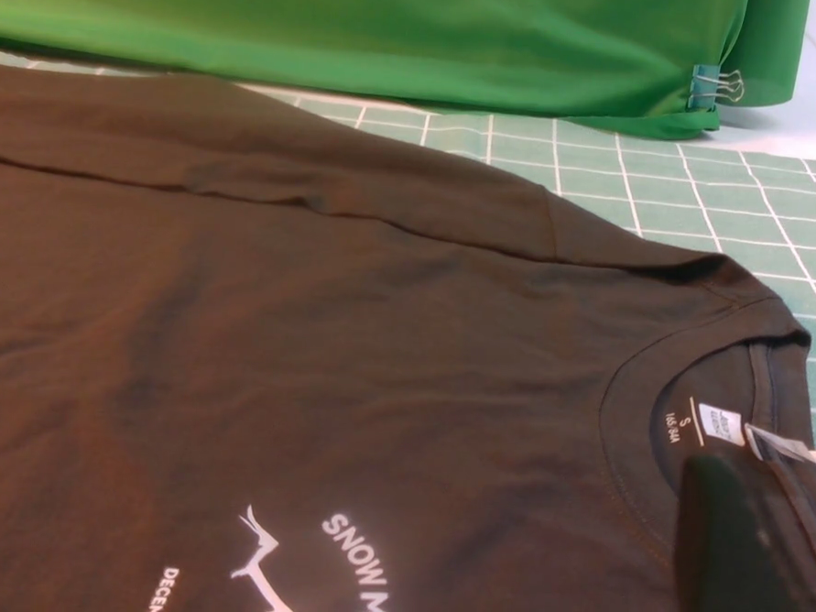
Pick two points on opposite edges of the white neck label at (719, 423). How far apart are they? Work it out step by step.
Physical size ≈ 1.9 cm
Edge pixels: (699, 418), (742, 430)
Apparent size = √((742 − 699)² + (430 − 418)²) = 45 px
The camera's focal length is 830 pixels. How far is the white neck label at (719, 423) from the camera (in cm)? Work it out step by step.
Distance from the camera = focal length × physical size ÷ apparent size = 830 × 1.9 ÷ 45 = 35.0 cm
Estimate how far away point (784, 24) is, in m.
0.617
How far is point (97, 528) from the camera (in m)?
0.289
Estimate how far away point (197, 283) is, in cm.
41.2
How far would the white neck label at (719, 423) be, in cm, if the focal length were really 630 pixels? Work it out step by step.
Distance from the camera = focal length × physical size ÷ apparent size = 630 × 1.9 ÷ 45 = 26.6 cm
